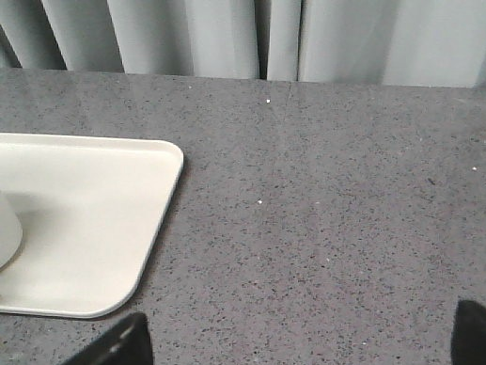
Looking through the camera, the mug @ (15,232) is about 0.413 m away.
The off-center distance of the mug @ (15,232) from the gripper centerline is 0.255 m to the left.
